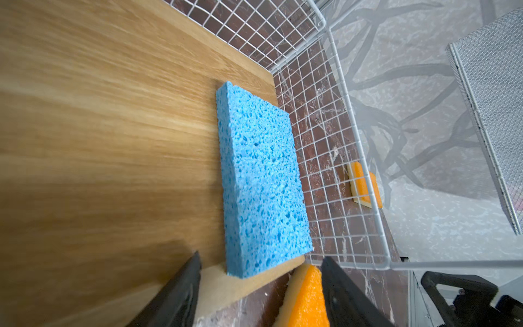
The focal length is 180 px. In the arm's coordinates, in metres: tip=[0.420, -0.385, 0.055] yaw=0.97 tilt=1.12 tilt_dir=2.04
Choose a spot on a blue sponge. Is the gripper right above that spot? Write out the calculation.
Blue sponge: pixel (260, 181)
Going straight down, the gripper lands at: (241, 267)
Error right in the image ≈ 0.012 m
Error up in the image ≈ 0.050 m
Image right, in the arm's axes = (cos(yaw), sin(yaw)) = (cos(0.97), sin(0.97)) = (0.565, 0.825)
Image up, in the arm's axes = (-sin(yaw), cos(yaw)) = (-0.825, 0.565)
Move = error right × image right + error up × image up = 0.012 × (0.565, 0.825) + 0.050 × (-0.825, 0.565) = (-0.034, 0.038) m
Goal = tip + move = (0.420, -0.385) + (-0.034, 0.038) = (0.386, -0.347) m
Distance to move = √((-0.034)² + 0.038²) = 0.051 m
Lined up (within 0.02 m)? 0.051 ≥ 0.02, so no
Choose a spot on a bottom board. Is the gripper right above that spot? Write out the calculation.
Bottom board: pixel (113, 142)
Going straight down, the gripper lands at: (241, 267)
Error right in the image ≈ -0.071 m
Error up in the image ≈ 0.053 m
Image right, in the arm's axes = (cos(yaw), sin(yaw)) = (cos(0.97), sin(0.97)) = (0.565, 0.825)
Image up, in the arm's axes = (-sin(yaw), cos(yaw)) = (-0.825, 0.565)
Move = error right × image right + error up × image up = -0.071 × (0.565, 0.825) + 0.053 × (-0.825, 0.565) = (-0.084, -0.029) m
Goal = tip + move = (0.420, -0.385) + (-0.084, -0.029) = (0.336, -0.414) m
Distance to move = √((-0.084)² + (-0.029)²) = 0.089 m
Lined up (within 0.02 m)? 0.089 ≥ 0.02, so no
